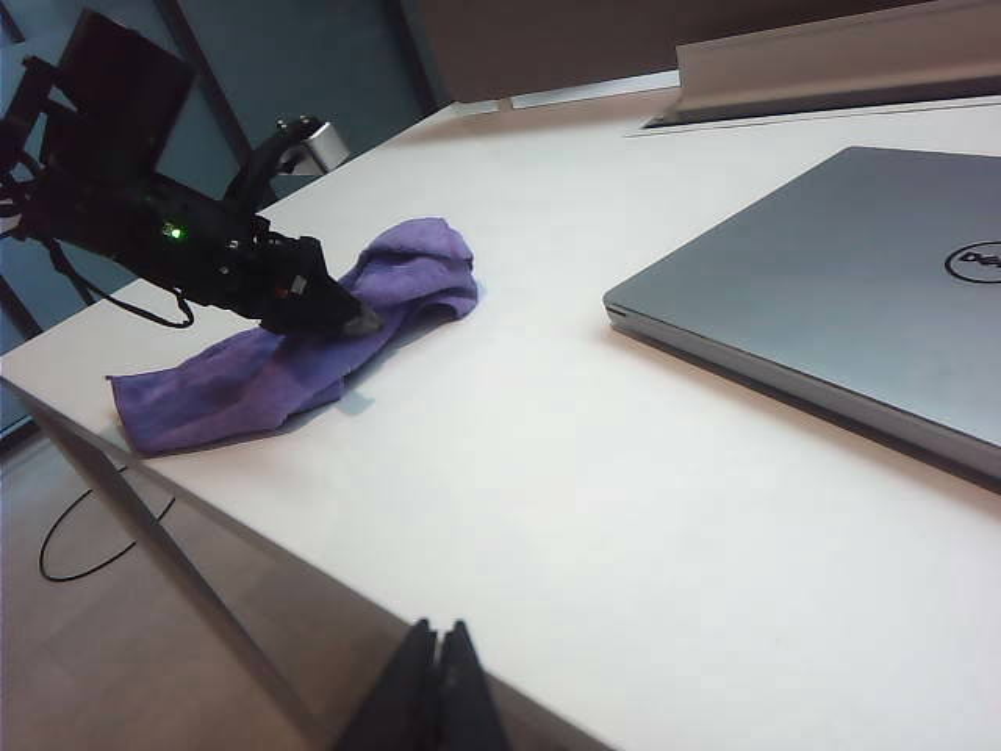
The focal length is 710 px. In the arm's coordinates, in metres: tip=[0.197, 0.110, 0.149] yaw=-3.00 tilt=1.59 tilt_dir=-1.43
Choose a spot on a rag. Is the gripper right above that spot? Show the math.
Rag: at (236, 382)
Spot straight below the gripper: below the image
Error right in the image ≈ -0.234 m
Error up in the image ≈ 0.362 m
Image right, in the arm's axes = (cos(yaw), sin(yaw)) = (cos(-3.00), sin(-3.00)) = (-0.990, -0.141)
Image up, in the arm's axes = (-sin(yaw), cos(yaw)) = (0.141, -0.990)
Move = error right · image right + error up · image up = -0.234 · (-0.990, -0.141) + 0.362 · (0.141, -0.990) = (0.283, -0.325) m
Target = tip + move = (0.197, 0.110) + (0.283, -0.325) = (0.480, -0.215) m
Length of the move = √(0.283² + (-0.325)²) = 0.431 m
Lined up (within 0.02 m)? 0.431 ≥ 0.02, so no
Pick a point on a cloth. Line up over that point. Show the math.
Cloth: at (321, 363)
Spot straight below the gripper: below the image
Error right in the image ≈ -0.160 m
Error up in the image ≈ 0.339 m
Image right, in the arm's axes = (cos(yaw), sin(yaw)) = (cos(-3.00), sin(-3.00)) = (-0.990, -0.141)
Image up, in the arm's axes = (-sin(yaw), cos(yaw)) = (0.141, -0.990)
Move = error right · image right + error up · image up = -0.160 · (-0.990, -0.141) + 0.339 · (0.141, -0.990) = (0.206, -0.313) m
Target = tip + move = (0.197, 0.110) + (0.206, -0.313) = (0.403, -0.203) m
Length of the move = √(0.206² + (-0.313)²) = 0.375 m
Lined up before the move (within 0.02 m)? 0.375 ≥ 0.02, so no
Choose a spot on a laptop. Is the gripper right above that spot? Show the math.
Laptop: at (845, 299)
Spot straight below the gripper: below the image
Error right in the image ≈ 0.141 m
Error up in the image ≈ 0.257 m
Image right, in the arm's axes = (cos(yaw), sin(yaw)) = (cos(-3.00), sin(-3.00)) = (-0.990, -0.141)
Image up, in the arm's axes = (-sin(yaw), cos(yaw)) = (0.141, -0.990)
Move = error right · image right + error up · image up = 0.141 · (-0.990, -0.141) + 0.257 · (0.141, -0.990) = (-0.103, -0.274) m
Target = tip + move = (0.197, 0.110) + (-0.103, -0.274) = (0.094, -0.164) m
Length of the move = √((-0.103)² + (-0.274)²) = 0.293 m
Lined up (within 0.02 m)? 0.293 ≥ 0.02, so no
